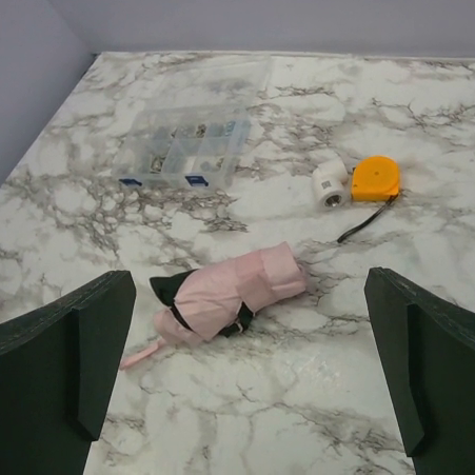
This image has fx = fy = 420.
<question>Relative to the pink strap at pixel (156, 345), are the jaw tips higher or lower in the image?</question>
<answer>Higher</answer>
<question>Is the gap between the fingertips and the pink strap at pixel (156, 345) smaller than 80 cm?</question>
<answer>Yes</answer>
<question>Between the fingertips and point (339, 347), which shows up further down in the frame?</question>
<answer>Point (339, 347)</answer>
